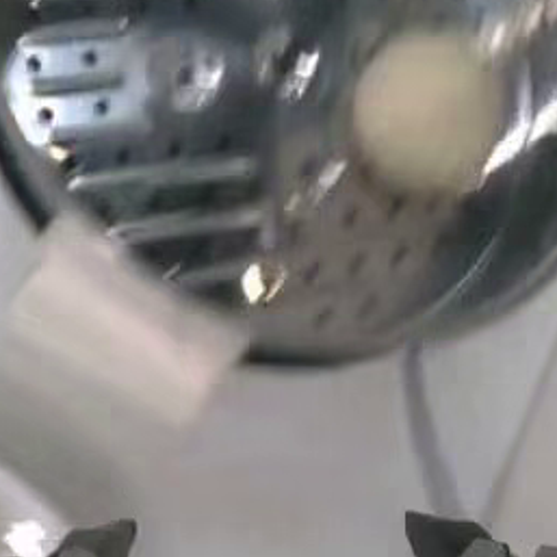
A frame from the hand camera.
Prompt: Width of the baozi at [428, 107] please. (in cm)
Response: about 6.7 centimetres

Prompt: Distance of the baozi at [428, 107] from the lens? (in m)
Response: about 0.322 metres

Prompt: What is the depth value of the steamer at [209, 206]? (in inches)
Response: about 13.2 inches

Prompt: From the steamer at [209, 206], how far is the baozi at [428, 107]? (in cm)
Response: about 10.9 centimetres

